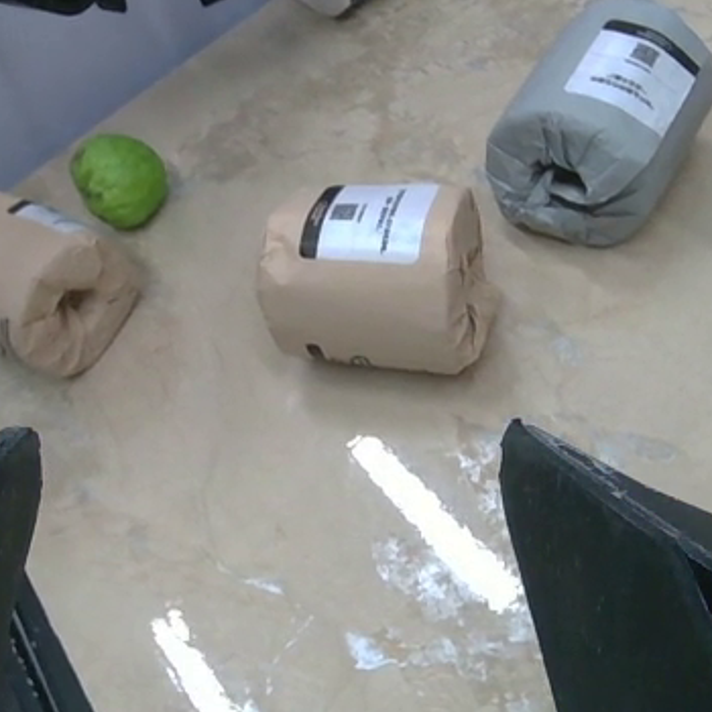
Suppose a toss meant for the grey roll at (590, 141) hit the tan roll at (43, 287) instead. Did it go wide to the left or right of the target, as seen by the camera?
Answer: left
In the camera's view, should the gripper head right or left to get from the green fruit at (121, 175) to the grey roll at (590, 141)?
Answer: right
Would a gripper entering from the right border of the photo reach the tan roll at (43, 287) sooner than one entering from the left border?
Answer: no
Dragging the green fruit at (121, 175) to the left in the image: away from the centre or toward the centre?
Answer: away from the centre
